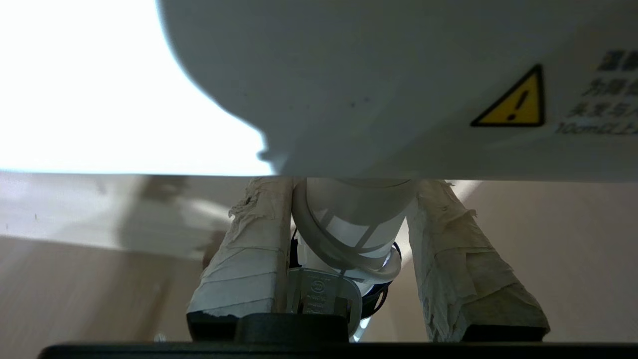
The point at <109, 233> has a depth from the camera of 9.7 in.
The point at <403, 331> lies at roughly 11.0 in from the camera.
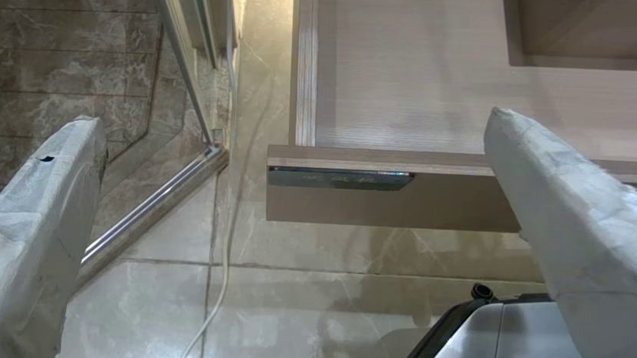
The point at <306, 353> has a depth from the camera of 16.3 in.
The point at <196, 158> lies at roughly 16.9 in from the camera.
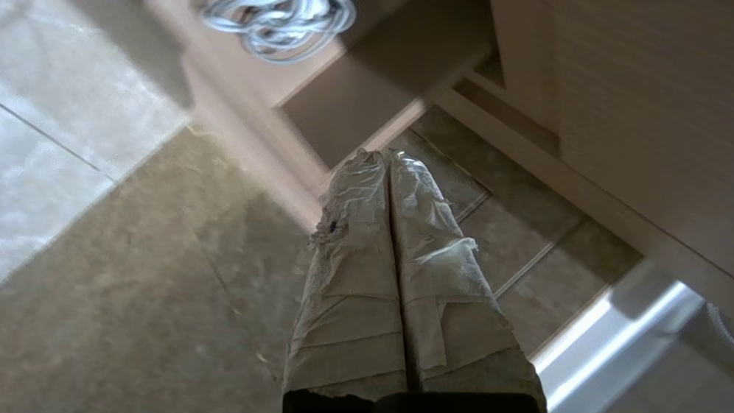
The point at <574, 5> has a depth from the camera of 10.5 in.
The point at <113, 176> lies at roughly 30.2 in from the camera.
